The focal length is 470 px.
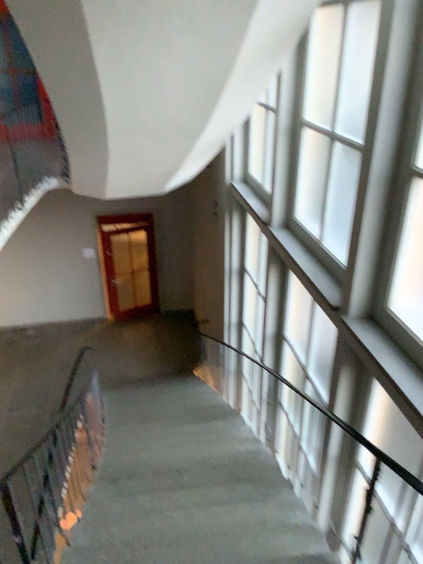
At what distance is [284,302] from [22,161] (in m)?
3.00

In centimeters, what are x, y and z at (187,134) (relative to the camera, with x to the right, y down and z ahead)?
(-18, -112, 370)

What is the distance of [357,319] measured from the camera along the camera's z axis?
2.96 m

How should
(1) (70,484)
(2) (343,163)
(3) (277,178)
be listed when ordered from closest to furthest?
(1) (70,484)
(2) (343,163)
(3) (277,178)

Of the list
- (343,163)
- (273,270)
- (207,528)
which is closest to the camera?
(207,528)

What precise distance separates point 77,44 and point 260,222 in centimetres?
282

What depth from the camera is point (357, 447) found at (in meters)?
2.74

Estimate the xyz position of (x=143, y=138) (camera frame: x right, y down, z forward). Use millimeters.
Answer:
(-534, -1087, 3709)

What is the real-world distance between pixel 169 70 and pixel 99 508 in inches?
123

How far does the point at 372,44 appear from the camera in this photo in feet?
8.87

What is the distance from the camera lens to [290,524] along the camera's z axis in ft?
10.3

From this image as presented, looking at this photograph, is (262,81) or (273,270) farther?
(273,270)

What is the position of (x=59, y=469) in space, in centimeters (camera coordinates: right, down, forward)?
(-90, 115, 277)

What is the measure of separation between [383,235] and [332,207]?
38.6 inches

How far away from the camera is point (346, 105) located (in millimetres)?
3199

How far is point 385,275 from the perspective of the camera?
8.98 feet

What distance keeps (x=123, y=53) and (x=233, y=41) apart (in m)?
0.56

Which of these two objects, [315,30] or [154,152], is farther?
[154,152]

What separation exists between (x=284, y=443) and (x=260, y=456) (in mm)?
296

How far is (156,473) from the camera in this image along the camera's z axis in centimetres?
418

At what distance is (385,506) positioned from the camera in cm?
303

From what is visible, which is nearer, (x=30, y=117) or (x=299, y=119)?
(x=299, y=119)

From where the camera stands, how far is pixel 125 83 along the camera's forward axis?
2.72 m
